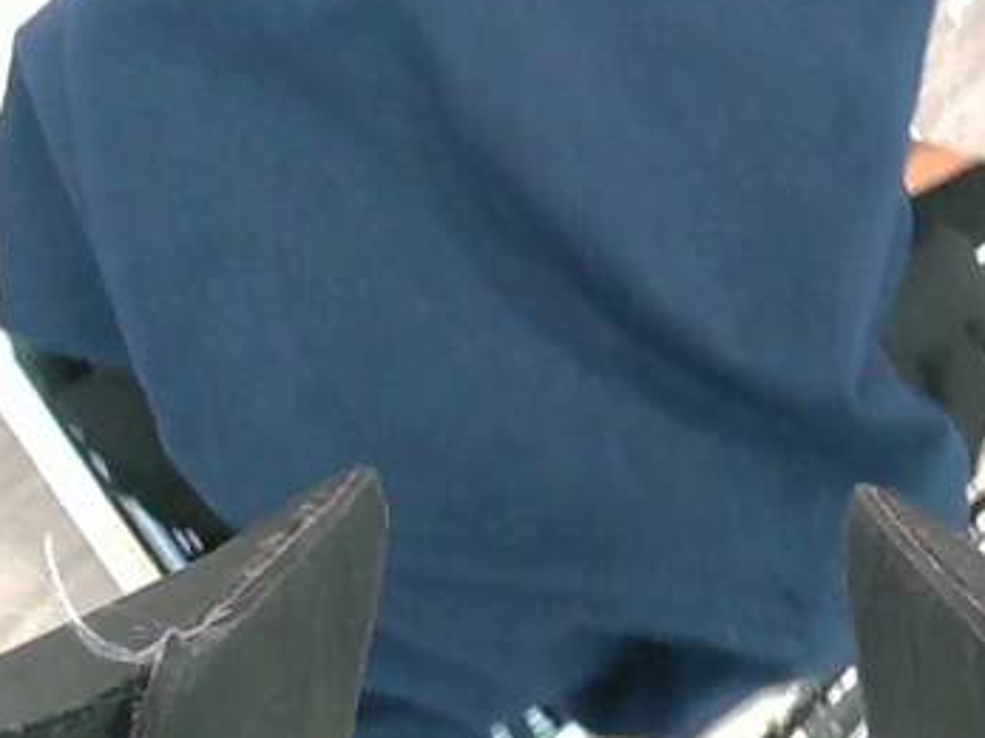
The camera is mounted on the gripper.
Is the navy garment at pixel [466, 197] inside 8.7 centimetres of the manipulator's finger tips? No.
